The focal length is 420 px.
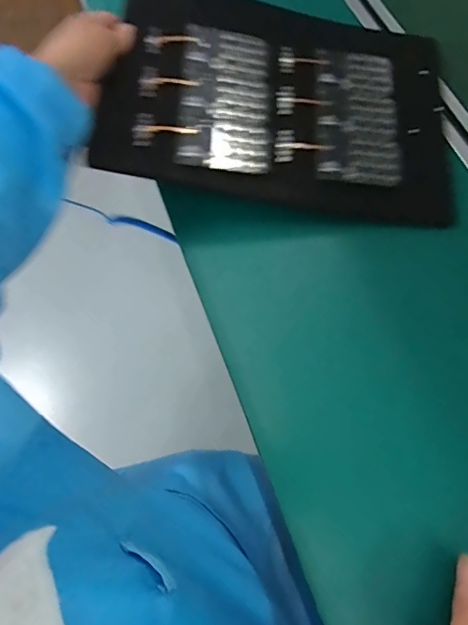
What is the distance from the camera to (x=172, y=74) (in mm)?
393

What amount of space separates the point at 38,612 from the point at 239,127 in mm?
373

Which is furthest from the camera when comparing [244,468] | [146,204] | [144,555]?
[146,204]

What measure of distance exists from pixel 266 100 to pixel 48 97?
0.20 m

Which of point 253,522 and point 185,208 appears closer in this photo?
point 185,208

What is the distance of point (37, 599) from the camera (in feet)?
0.56

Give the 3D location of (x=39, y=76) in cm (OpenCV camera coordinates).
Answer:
(-14.7, -17.9, 31.8)

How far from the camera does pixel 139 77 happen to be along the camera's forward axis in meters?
0.38

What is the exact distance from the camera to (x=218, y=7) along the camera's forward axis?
44.2 centimetres

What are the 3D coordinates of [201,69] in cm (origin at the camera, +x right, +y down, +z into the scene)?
(-3.1, -23.2, 39.6)

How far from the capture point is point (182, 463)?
0.47m

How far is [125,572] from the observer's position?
23.4 centimetres

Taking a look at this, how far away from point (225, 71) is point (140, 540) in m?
0.40

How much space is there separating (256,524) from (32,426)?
0.934 ft

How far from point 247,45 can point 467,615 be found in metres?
0.50

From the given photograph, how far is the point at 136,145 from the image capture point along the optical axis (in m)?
0.37

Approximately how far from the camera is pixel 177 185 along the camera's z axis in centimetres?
38.8

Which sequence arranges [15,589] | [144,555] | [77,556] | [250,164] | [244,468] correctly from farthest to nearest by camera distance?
[244,468]
[250,164]
[144,555]
[77,556]
[15,589]

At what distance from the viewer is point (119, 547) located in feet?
0.80

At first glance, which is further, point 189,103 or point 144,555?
point 189,103

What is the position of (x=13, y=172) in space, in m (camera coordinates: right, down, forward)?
(-0.172, -0.109, 0.330)

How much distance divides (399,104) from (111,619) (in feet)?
1.58

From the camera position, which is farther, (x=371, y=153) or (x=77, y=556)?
(x=371, y=153)
